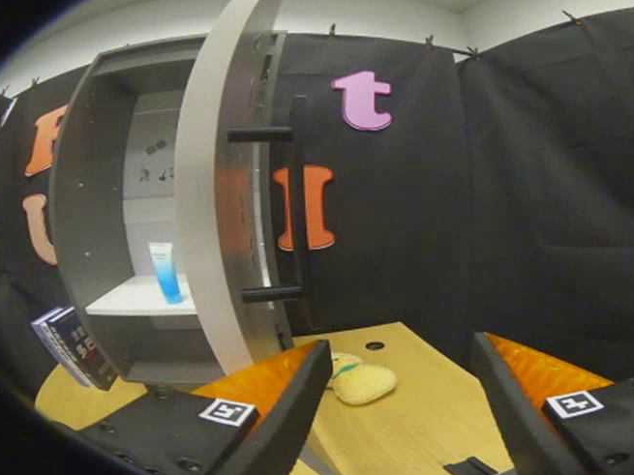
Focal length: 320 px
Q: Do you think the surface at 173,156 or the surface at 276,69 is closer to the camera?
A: surface at 276,69
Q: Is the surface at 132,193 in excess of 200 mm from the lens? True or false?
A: true
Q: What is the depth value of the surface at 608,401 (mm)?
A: 46
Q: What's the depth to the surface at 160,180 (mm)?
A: 389
